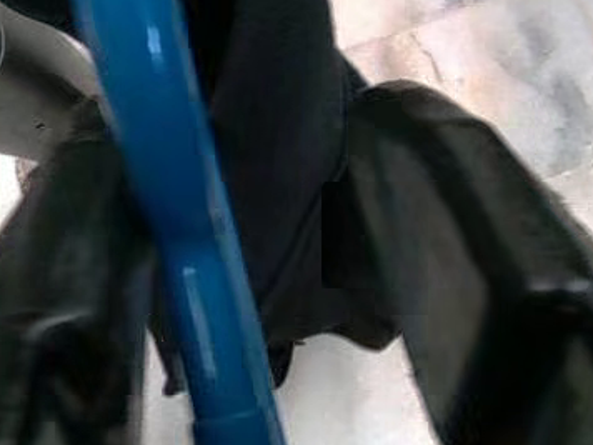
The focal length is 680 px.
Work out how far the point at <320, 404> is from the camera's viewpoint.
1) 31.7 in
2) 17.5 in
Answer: 1) 31.7 in
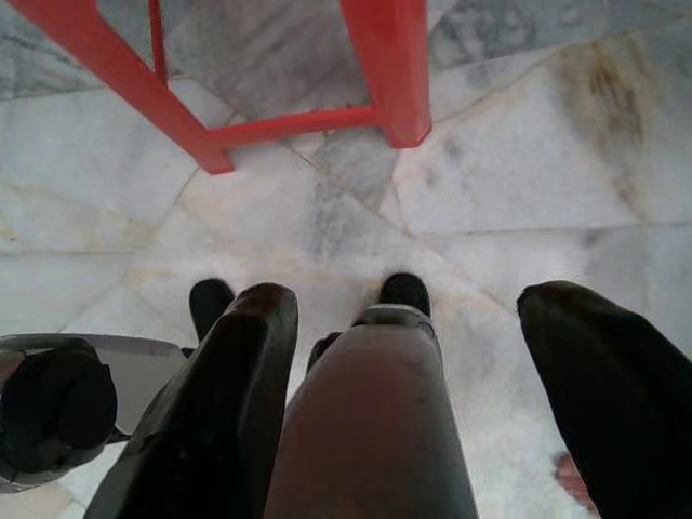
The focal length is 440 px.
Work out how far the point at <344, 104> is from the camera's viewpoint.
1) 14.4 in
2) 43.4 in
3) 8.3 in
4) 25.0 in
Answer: 4) 25.0 in
